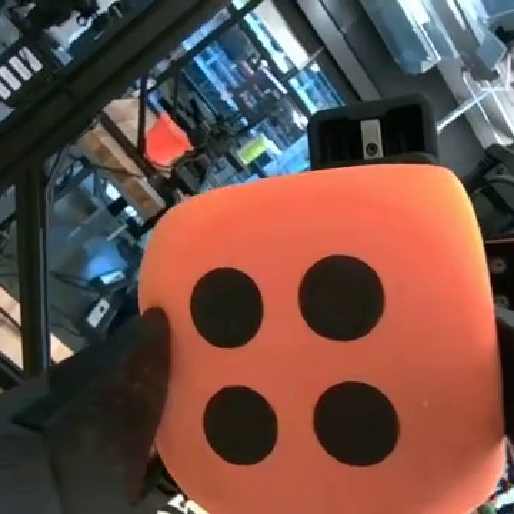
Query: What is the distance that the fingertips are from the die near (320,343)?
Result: About 1.7 centimeters straight-line.
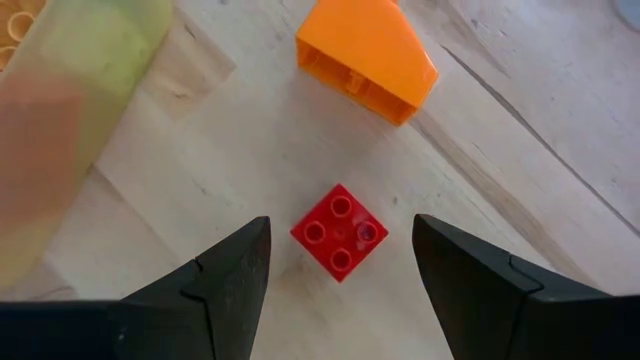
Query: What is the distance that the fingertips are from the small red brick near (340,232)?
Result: About 3.6 centimeters straight-line.
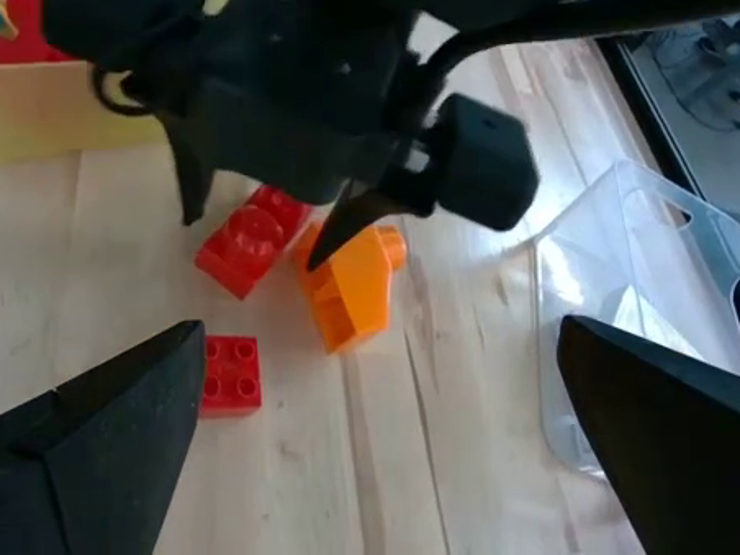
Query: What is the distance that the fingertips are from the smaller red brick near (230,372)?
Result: About 13.7 centimeters straight-line.
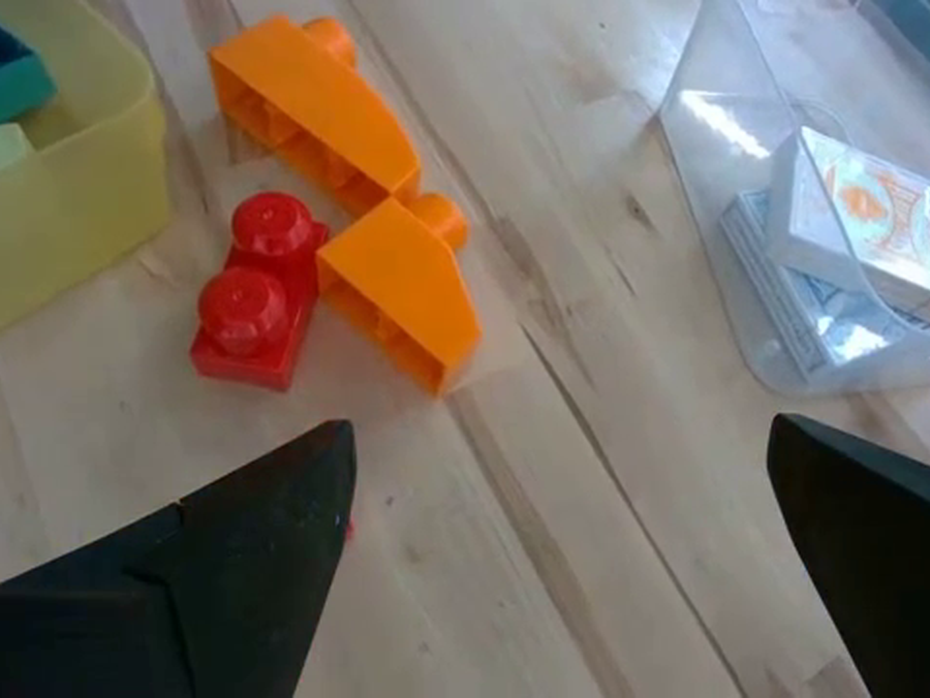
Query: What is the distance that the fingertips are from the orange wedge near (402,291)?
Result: About 13.0 centimeters straight-line.
